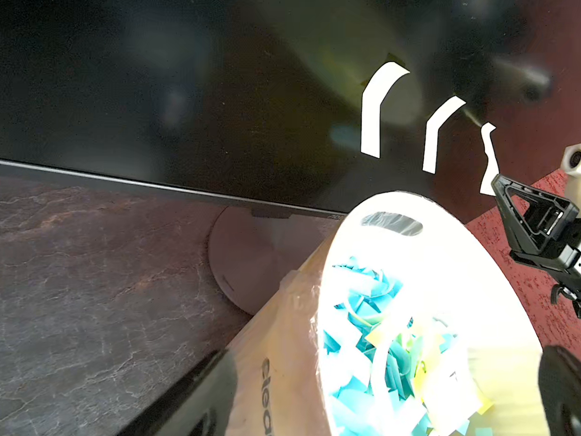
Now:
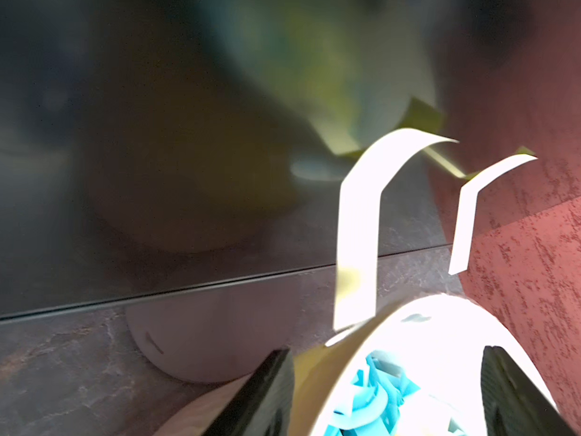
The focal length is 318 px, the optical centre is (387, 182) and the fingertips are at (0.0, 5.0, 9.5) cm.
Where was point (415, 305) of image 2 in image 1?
[390, 199]
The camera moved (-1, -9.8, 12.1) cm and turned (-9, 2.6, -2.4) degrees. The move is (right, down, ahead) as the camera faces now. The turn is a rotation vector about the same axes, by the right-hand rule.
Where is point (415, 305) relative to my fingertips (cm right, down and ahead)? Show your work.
In image 1: (390, 199)
Lens distortion: small
Corrected for the turn = (390, 199) rotated by (9, -2.6, 2.4) degrees = (376, 149)
Disparity in y = 149 - 305 = -156 px
Pixels from centre = 149 - 182 = -33 px
Depth = (focal length * move down - pixels from centre * move ahead) / disparity = (318 * (-9.8) - (-33) * 12.1) / (-156) = (-3116.4 - (-399.3)) / (-156) = -2717.1 / (-156) = 17.4 cm
Right of the camera ~ 1.5 cm
Down from the camera ~ 6.3 cm
From the fingertips = (right, down, depth) - fingertips = (1.5, 6.3, 17.4) - (0.0, 5.0, 9.5) = (1.5, 1.3, 7.9) cm
Between the fingers? no
